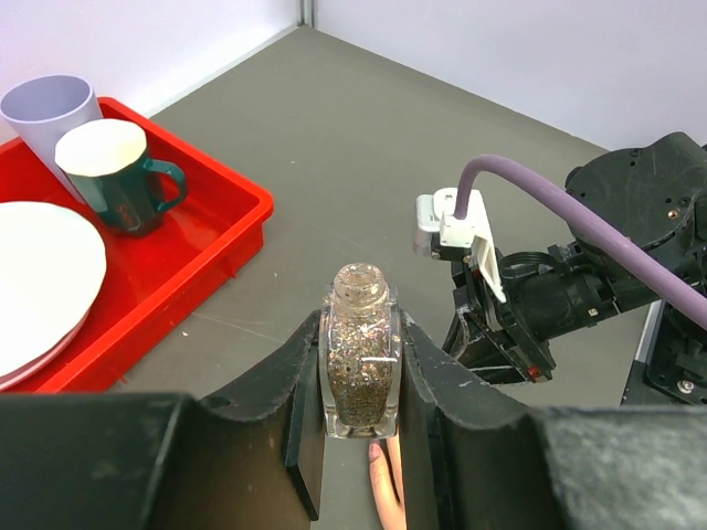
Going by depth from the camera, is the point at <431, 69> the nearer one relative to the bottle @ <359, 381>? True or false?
false
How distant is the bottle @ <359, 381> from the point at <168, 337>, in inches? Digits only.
15.3
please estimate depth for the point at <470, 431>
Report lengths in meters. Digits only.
0.042
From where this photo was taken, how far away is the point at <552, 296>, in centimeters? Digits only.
28.5
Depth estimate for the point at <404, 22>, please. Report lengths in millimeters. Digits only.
733
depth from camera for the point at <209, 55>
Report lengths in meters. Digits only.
0.700
